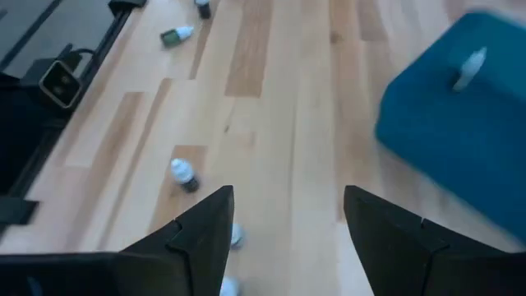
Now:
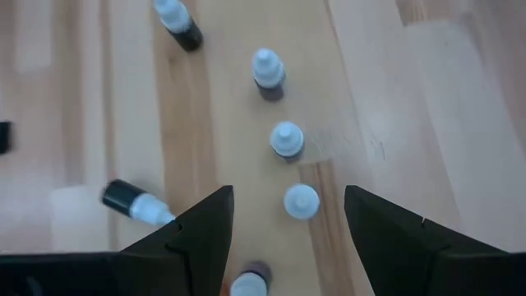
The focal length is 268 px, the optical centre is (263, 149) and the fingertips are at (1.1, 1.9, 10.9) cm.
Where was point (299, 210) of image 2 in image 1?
out of view
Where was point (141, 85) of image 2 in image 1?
[144, 205]
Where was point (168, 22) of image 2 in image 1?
[177, 177]
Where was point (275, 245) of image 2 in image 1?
out of view
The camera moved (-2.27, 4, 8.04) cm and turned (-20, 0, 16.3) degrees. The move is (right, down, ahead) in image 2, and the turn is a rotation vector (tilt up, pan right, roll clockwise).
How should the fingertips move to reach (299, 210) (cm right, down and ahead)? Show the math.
Same point in image 1: out of view, so can't triangulate
Depth by eye ≈ 13.3 cm
Right of the camera = (x - centre x) · depth / focal length = (299 - 263) · 13.3 / 268 = 1.8 cm
Down from the camera = (y - centre y) · depth / focal length = (210 - 149) · 13.3 / 268 = 3.0 cm
Offset = (right, down, depth) - fingertips = (1.8, 3.0, 13.3) - (1.1, 1.9, 10.9) = (0.7, 1.1, 2.4) cm
Would closing now pinch that exact spot? no
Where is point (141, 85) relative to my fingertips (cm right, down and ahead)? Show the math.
Same point in image 1: (144, 205)
Lens distortion: small
With the camera's turn undone = (144, 205) rotated by (20, 0, -16.3) degrees = (155, 142)
Disparity in y = 142 - 85 = 57 px
Pixels from centre = 142 - 149 = -7 px
Depth = (focal length · move down - pixels from centre · move ahead) / disparity = (268 · 4 - (-7) · 8.04) / 57 = (1072 - (-56.28)) / 57 = 1128.28 / 57 = 19.8 cm
Right of the camera = (x - centre x) · depth / focal length = (141 - 263) · 19.8 / 268 = -9.0 cm
Down from the camera = (y - centre y) · depth / focal length = (85 - 149) · 19.8 / 268 = -4.7 cm
Offset = (right, down, depth) - fingertips = (-9.0, -4.7, 19.8) - (1.1, 1.9, 10.9) = (-10.1, -6.6, 8.9) cm
Would closing now pinch that exact spot? no
